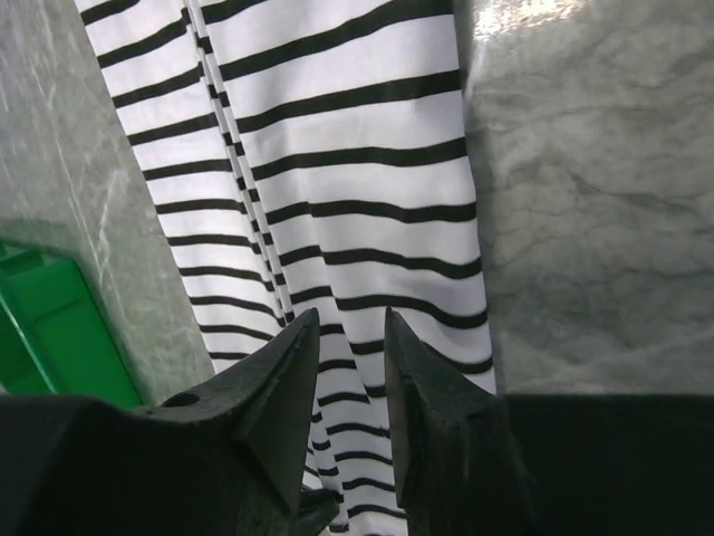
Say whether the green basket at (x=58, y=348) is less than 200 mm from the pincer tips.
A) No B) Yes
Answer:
A
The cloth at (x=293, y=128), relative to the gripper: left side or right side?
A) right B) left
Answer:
B
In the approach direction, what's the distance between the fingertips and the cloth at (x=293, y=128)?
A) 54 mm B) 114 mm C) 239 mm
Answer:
A
